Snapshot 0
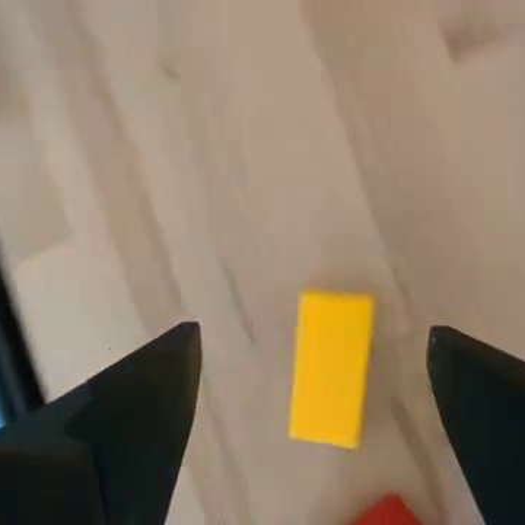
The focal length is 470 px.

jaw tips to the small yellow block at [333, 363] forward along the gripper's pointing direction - 6.8 cm.
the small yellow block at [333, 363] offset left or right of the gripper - Right: 1.4 cm.
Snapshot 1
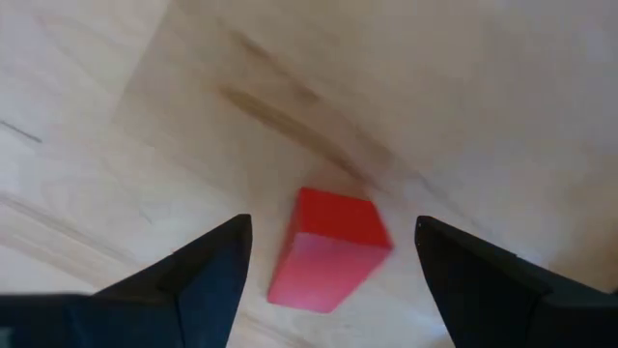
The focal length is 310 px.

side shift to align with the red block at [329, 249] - Left: 0.3 cm.
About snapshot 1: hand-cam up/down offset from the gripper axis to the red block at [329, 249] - Down: 0.5 cm.
